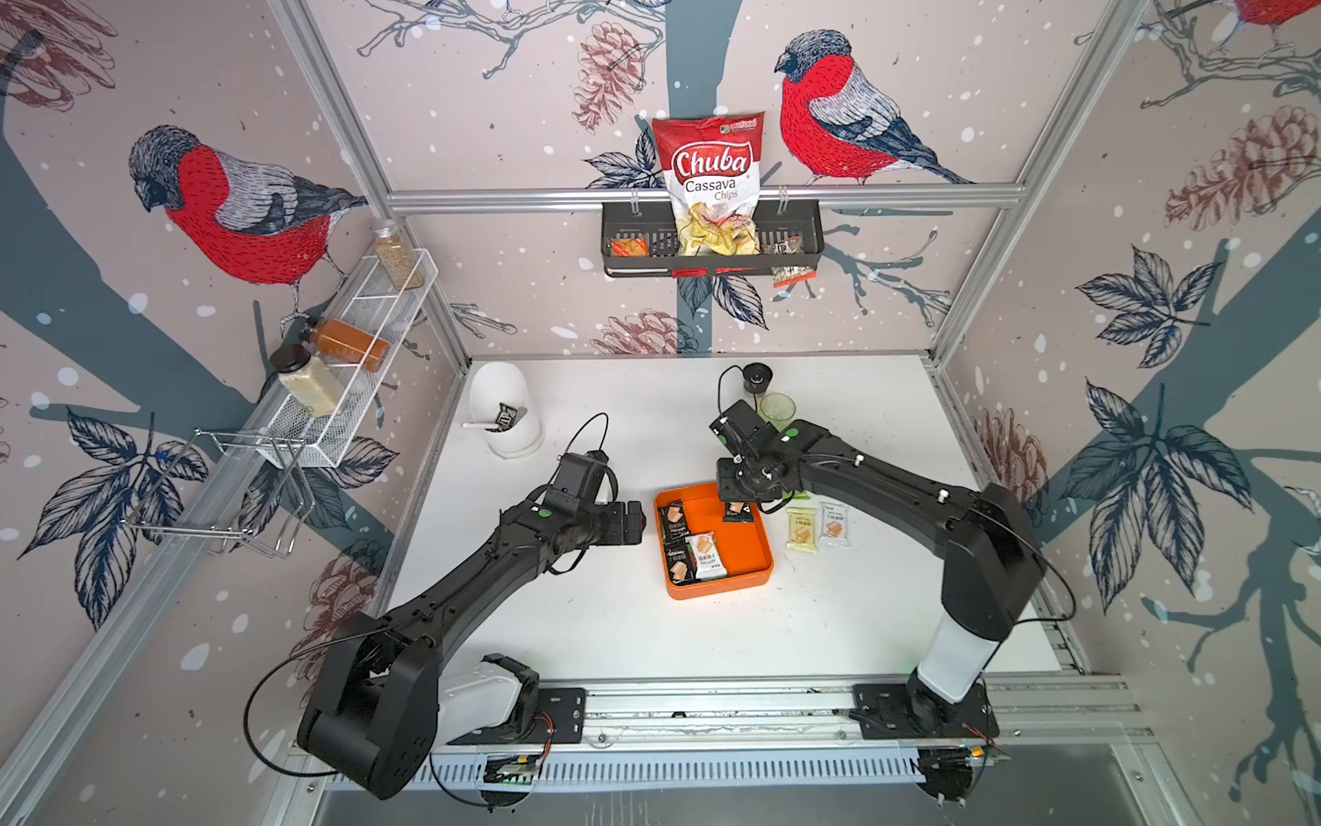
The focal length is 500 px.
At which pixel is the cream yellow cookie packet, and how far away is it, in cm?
(802, 537), 91.4 cm
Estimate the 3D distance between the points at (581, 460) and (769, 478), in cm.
25.1
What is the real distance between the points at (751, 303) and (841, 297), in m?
0.21
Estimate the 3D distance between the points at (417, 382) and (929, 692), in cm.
107.4
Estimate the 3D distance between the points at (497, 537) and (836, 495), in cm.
39.8
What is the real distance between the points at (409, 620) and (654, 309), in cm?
86.8
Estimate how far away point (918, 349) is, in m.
1.27
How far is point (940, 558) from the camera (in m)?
0.49
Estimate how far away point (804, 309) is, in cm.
120.1
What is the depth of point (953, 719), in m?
0.69
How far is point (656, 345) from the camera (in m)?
1.25
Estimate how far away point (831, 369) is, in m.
1.21
